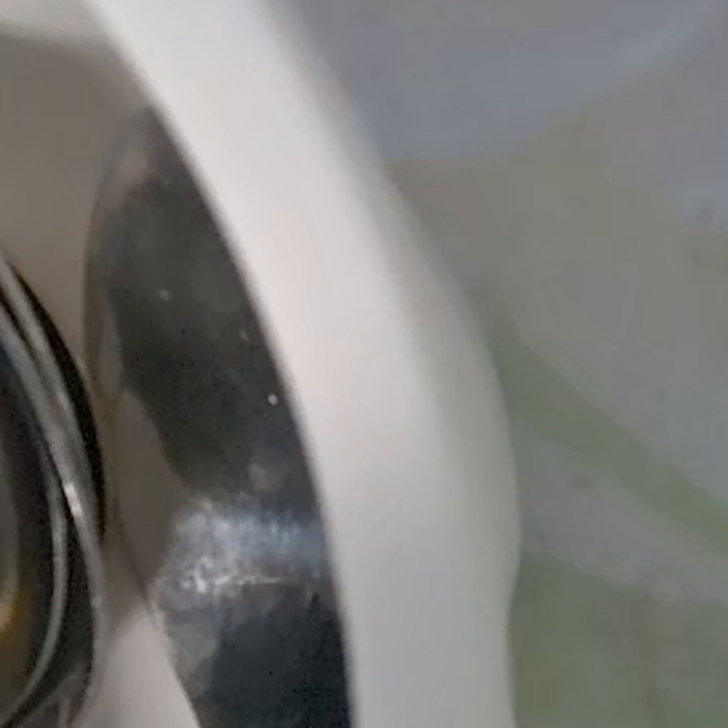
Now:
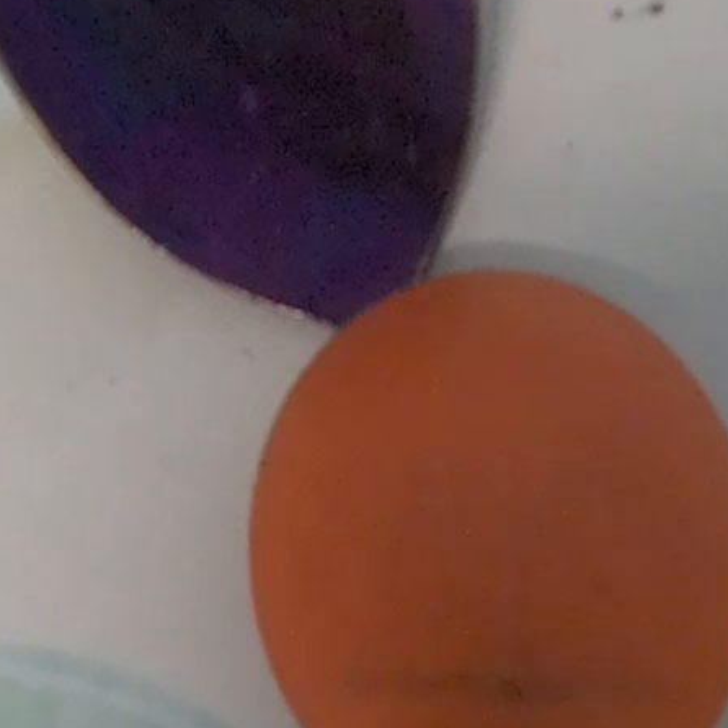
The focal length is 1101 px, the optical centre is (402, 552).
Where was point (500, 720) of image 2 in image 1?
out of view
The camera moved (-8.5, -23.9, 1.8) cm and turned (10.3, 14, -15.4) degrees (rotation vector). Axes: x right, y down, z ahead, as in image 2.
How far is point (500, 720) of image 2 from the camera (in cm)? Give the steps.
Same point in image 1: out of view, so can't triangulate
Depth ≈ 8.8 cm
